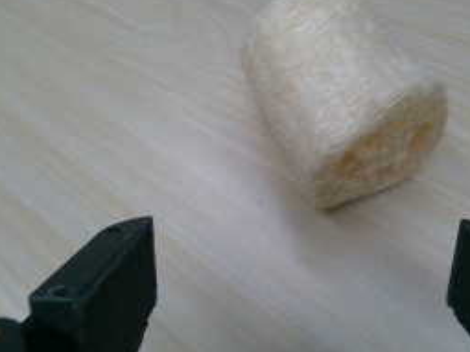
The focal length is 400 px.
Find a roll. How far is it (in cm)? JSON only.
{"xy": [343, 94], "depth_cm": 12.9}
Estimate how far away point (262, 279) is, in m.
0.16
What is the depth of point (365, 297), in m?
0.15
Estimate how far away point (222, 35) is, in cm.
23.8
